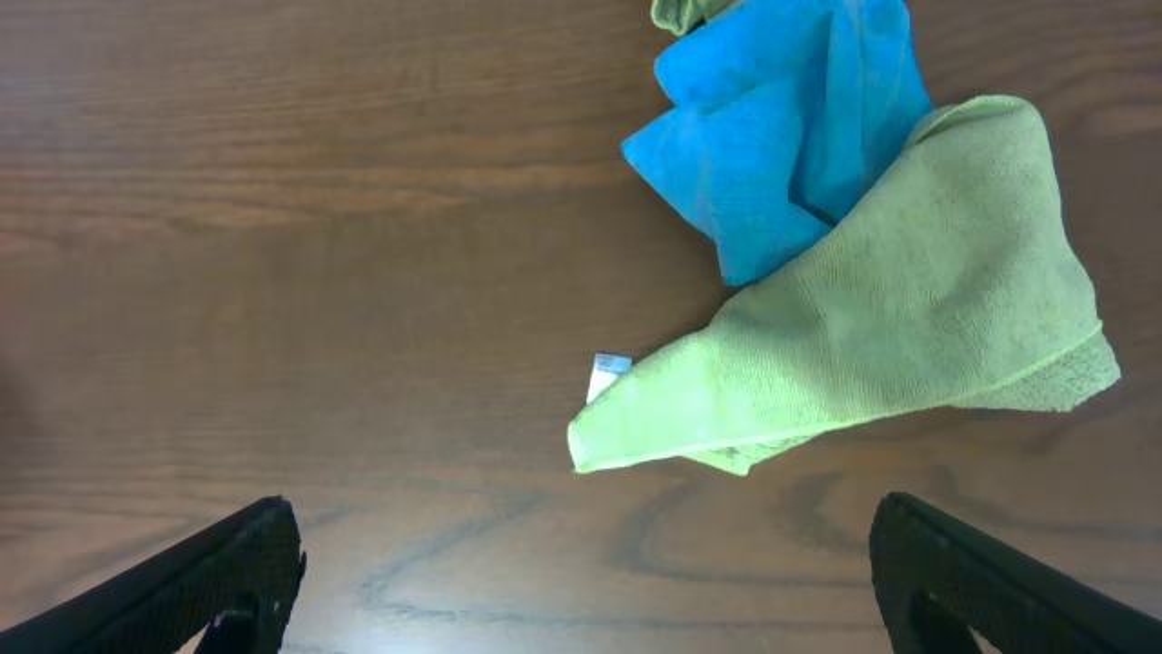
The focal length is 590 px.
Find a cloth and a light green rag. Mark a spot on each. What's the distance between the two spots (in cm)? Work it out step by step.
Cloth: pixel (792, 84), depth ≈ 31.2 cm
Light green rag: pixel (930, 311), depth ≈ 28.7 cm
Gap across the image ≈ 13.5 cm
Depth gap = 31.2 - 28.7 = 2.5 cm
Straight-line distance = sqrt(gap across the image^2 + depth gap^2) = sqrt(13.5^2 + 2.5^2) = 13.7 cm
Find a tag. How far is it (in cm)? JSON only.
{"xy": [610, 364], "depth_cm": 33.7}
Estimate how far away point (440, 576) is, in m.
0.32
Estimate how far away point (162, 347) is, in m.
0.36
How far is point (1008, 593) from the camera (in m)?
0.07
